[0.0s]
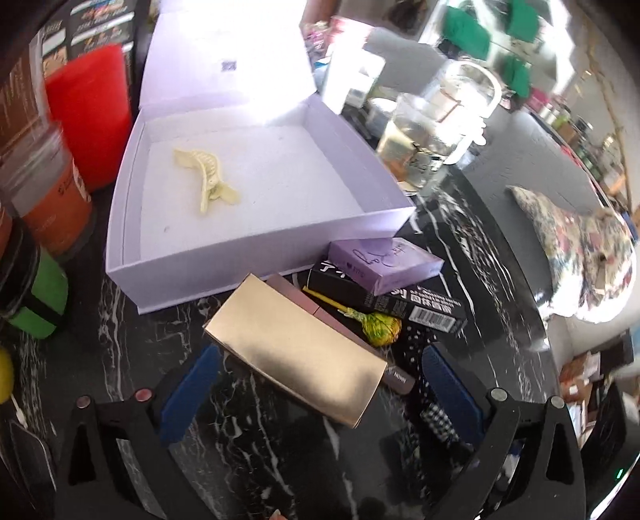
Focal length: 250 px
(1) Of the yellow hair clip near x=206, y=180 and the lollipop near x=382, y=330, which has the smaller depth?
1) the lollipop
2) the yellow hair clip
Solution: 1)
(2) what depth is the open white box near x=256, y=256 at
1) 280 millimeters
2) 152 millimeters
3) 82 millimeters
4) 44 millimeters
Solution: 2)
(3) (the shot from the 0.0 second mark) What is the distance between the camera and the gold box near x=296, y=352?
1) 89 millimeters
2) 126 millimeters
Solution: 2)
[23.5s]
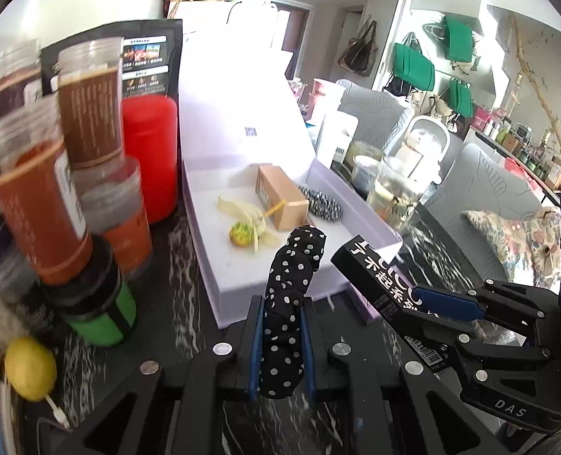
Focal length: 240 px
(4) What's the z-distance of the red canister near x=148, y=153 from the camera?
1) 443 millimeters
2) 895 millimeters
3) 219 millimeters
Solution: 3)
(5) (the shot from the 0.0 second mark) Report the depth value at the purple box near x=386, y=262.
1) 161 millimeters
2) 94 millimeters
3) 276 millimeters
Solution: 1)
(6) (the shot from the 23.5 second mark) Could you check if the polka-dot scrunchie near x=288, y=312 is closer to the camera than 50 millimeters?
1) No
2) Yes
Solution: 1)
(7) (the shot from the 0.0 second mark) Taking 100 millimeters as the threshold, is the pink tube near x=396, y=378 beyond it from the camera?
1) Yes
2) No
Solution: 1)
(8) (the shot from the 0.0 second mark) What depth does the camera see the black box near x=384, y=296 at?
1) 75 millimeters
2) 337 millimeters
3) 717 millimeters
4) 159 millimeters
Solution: 4)
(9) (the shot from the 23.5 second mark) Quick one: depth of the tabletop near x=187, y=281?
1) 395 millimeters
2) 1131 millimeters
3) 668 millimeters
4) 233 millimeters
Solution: 4)
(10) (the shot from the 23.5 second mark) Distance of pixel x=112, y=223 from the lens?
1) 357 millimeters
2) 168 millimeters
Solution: 2)
